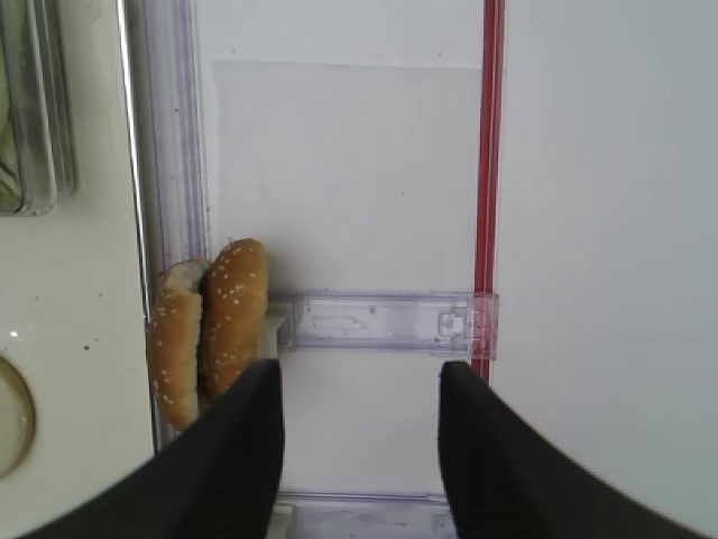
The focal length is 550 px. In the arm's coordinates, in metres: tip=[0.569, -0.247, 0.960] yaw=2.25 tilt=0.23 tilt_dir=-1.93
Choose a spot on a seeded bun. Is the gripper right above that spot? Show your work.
Seeded bun: at (236, 294)
Where the gripper would land: (398, 249)
Offset right in the image ≈ -0.068 m
Offset up in the image ≈ -0.008 m
Image right, in the arm's axes = (cos(yaw), sin(yaw)) = (cos(2.25), sin(2.25)) = (-0.628, 0.778)
Image up, in the arm's axes = (-sin(yaw), cos(yaw)) = (-0.778, -0.628)
Move = offset right × image right + offset up × image up = -0.068 × (-0.628, 0.778) + (-0.008) × (-0.778, -0.628) = (0.049, -0.048) m
Target = tip + move = (0.569, -0.247) + (0.049, -0.048) = (0.618, -0.295) m
Distance to move = √(0.049² + (-0.048)²) = 0.069 m
Lined up (within 0.02 m)? 0.069 ≥ 0.02, so no
